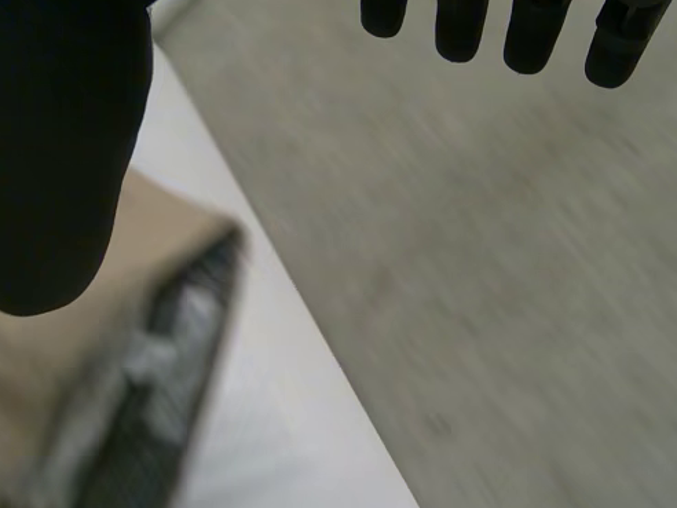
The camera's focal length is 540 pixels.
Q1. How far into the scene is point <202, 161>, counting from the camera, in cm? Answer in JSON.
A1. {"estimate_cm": 76.3}

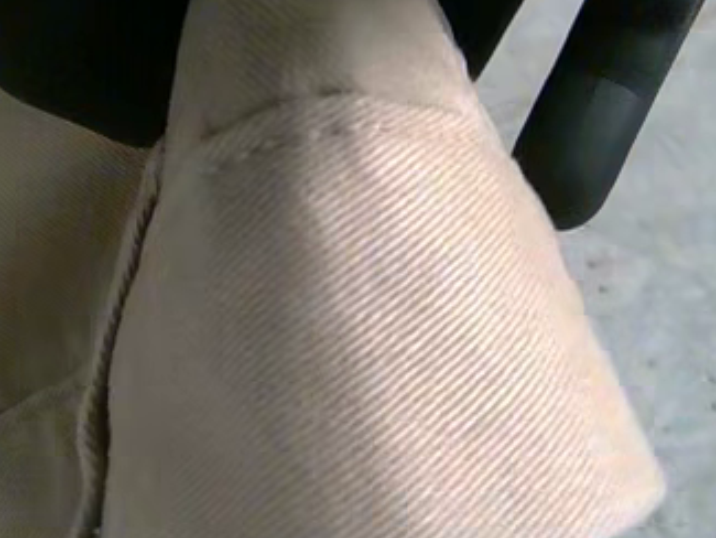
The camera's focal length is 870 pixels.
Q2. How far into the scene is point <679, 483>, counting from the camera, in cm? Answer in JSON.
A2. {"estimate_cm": 68.8}

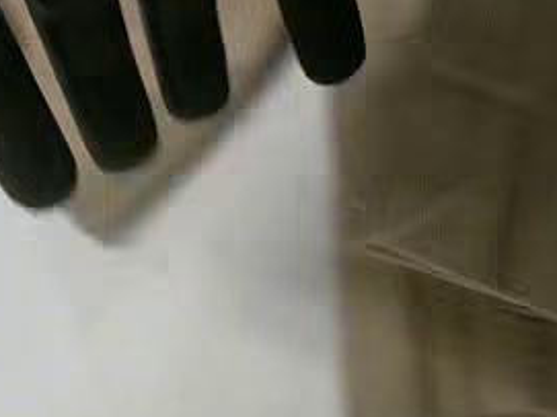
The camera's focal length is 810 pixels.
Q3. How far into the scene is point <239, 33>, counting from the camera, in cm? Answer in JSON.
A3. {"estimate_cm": 29.9}

